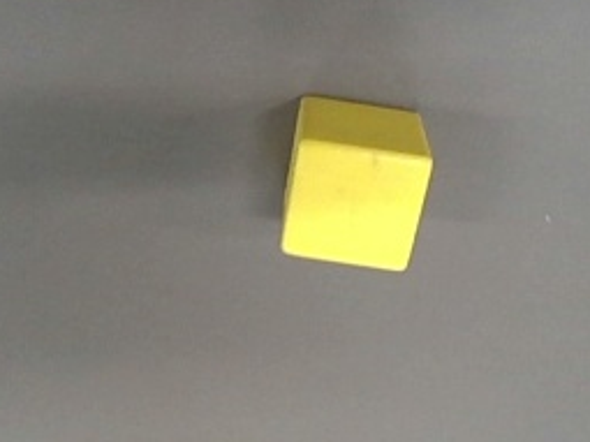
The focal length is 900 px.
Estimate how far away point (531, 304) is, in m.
0.411
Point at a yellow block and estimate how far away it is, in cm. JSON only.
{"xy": [364, 163], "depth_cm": 33.0}
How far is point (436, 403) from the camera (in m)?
0.437
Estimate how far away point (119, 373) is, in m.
0.435
